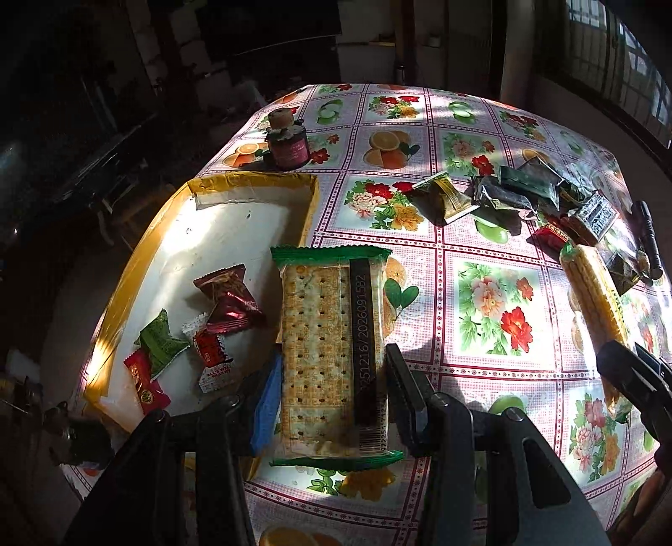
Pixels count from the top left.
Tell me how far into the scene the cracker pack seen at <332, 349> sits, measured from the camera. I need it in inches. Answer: around 4 inches
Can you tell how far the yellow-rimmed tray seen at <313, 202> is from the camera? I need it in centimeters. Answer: around 25 centimeters
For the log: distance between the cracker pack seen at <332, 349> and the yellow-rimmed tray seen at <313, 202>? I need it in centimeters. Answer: around 18 centimeters
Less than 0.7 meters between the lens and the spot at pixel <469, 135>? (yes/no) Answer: yes
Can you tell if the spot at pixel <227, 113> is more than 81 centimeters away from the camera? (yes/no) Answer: yes
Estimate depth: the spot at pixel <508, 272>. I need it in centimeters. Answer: around 22 centimeters
